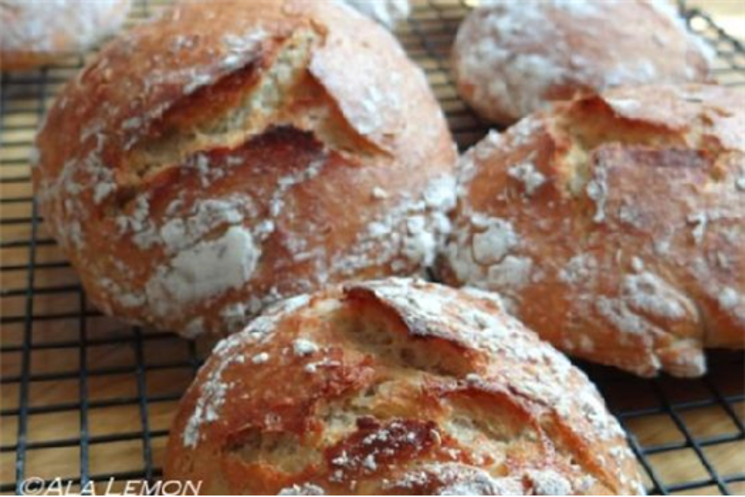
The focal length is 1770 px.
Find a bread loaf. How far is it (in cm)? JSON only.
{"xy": [613, 225], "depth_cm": 54.8}
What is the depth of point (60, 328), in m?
0.59
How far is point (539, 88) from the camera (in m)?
0.66
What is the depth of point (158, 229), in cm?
55.4
